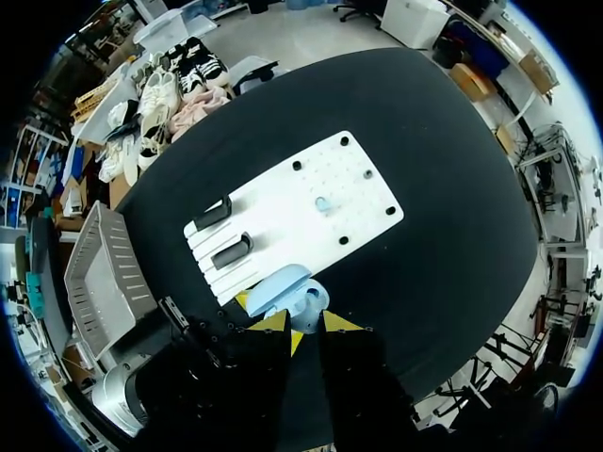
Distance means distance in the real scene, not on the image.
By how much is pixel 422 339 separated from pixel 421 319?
0.040 metres

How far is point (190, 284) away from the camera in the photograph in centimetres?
27.4

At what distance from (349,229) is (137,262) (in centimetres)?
38.7

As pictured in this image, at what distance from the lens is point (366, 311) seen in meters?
0.266

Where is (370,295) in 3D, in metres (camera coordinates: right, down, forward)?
(0.093, 0.085, 0.266)

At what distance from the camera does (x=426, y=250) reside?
266 mm

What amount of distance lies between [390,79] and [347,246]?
350mm

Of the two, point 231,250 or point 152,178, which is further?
point 152,178

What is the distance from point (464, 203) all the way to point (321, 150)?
0.268 metres

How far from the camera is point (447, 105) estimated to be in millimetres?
275

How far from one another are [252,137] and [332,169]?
13.7cm

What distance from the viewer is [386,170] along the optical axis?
27.2cm

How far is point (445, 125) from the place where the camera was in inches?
10.74

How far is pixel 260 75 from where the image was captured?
835mm

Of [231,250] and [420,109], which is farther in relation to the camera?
[420,109]

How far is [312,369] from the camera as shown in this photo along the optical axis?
26.3 centimetres

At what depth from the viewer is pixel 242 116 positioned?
0.284 metres

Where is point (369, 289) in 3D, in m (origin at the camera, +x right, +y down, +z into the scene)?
(0.091, 0.076, 0.267)

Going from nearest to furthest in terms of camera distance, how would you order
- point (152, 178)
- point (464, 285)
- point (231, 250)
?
point (231, 250), point (464, 285), point (152, 178)

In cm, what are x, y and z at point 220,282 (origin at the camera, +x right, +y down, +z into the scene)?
(-12.5, 6.7, 26.5)

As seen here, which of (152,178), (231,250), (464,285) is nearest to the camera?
(231,250)

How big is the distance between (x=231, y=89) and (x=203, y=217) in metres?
0.654
